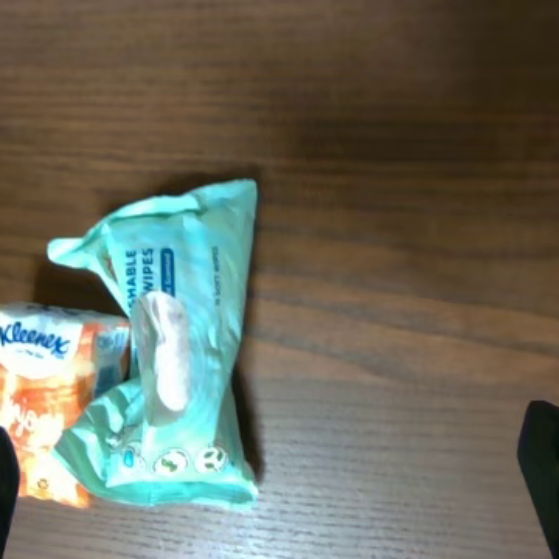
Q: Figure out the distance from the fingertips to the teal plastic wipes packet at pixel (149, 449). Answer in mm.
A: It measures 85 millimeters.
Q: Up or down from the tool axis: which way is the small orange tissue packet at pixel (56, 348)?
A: You'd move down.
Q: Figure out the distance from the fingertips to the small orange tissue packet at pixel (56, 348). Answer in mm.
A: It measures 120 millimeters.
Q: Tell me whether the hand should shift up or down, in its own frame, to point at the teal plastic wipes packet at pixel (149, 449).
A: Move the gripper down.
